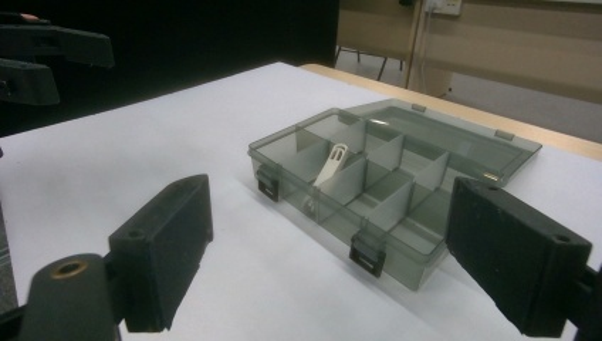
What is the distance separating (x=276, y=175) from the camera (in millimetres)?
280

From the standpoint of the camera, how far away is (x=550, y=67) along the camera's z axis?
1290mm

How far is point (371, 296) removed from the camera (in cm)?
21.4

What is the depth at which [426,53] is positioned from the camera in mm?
1668

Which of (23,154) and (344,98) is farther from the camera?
(344,98)

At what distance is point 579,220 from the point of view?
0.274m

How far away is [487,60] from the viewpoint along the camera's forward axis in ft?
4.789

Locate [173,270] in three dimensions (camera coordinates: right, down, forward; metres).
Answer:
(-0.025, 0.020, 0.060)

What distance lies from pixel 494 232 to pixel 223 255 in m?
0.215

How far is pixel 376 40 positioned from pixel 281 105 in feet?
5.219

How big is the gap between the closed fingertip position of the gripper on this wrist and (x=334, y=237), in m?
0.155

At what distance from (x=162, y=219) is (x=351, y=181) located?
23.0cm

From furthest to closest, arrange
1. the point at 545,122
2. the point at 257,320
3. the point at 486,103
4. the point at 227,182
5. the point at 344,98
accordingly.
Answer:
the point at 486,103
the point at 545,122
the point at 344,98
the point at 227,182
the point at 257,320

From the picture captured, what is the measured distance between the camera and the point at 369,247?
0.699 ft

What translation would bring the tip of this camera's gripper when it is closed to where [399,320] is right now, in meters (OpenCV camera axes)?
(0.055, 0.091, 0.087)

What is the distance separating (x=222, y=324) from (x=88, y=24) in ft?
2.458

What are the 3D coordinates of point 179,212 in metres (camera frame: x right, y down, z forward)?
(-0.026, 0.009, 0.065)

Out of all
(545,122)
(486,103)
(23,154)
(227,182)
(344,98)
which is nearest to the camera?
(227,182)

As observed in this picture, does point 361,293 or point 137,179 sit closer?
point 361,293

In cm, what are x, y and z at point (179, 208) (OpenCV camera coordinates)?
(-2.6, 0.8, 6.6)

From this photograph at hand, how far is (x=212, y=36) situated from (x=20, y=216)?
76.2 cm

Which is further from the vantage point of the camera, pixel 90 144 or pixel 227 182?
pixel 90 144

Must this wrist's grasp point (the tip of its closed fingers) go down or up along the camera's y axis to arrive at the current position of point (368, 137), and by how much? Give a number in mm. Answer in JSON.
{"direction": "up", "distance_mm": 45}

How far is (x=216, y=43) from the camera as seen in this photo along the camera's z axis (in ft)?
3.054

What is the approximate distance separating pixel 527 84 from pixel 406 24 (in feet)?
2.180

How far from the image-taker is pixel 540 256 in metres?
0.055

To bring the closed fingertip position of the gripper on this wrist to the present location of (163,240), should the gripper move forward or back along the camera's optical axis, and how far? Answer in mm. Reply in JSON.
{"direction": "back", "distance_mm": 55}
